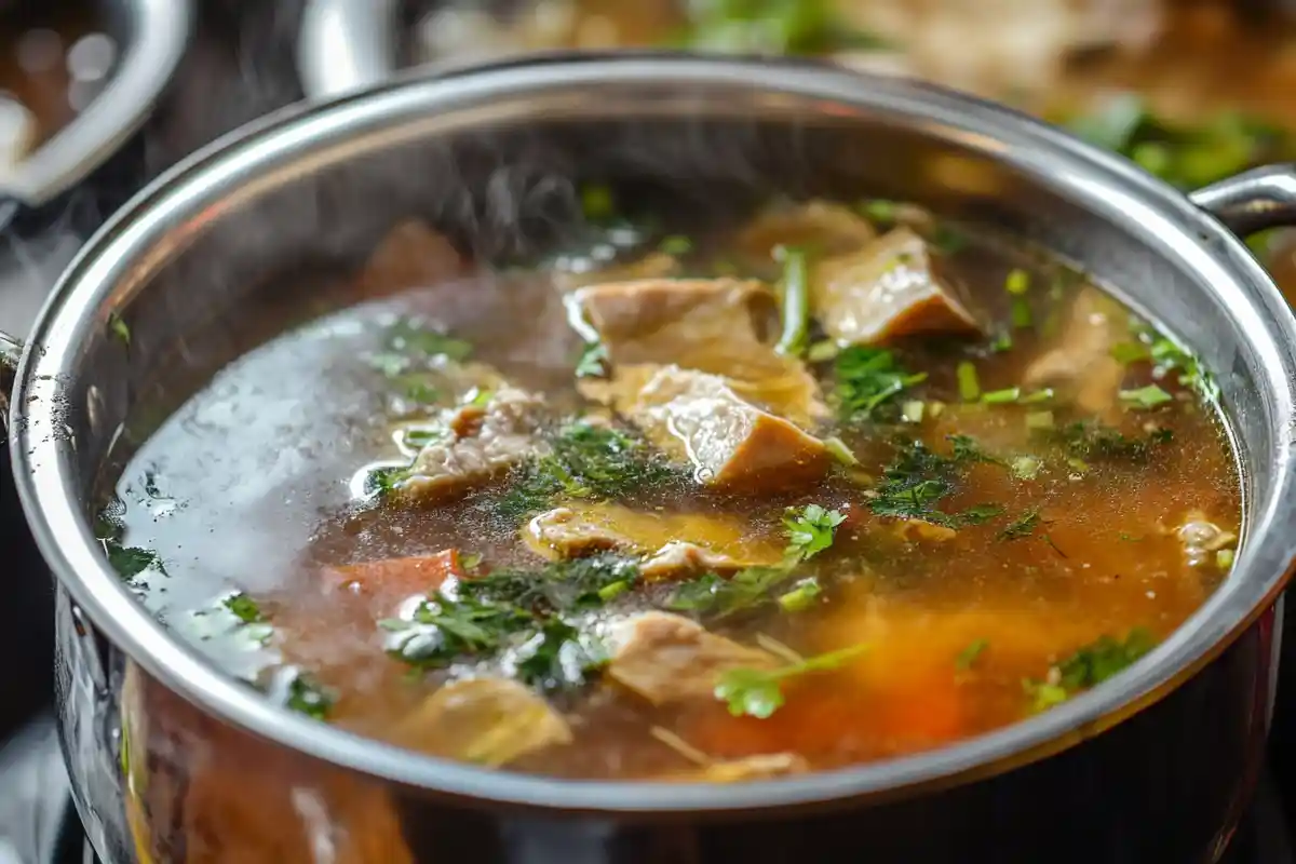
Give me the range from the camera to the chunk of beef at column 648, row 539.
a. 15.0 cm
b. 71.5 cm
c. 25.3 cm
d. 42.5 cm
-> d
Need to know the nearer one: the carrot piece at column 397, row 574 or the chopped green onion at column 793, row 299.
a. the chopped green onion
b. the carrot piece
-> b
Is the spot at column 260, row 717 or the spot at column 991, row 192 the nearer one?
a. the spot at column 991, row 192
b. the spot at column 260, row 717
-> b
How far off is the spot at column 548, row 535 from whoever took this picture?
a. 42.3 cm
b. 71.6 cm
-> a
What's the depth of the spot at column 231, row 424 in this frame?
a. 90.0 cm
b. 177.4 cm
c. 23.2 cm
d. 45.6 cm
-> d
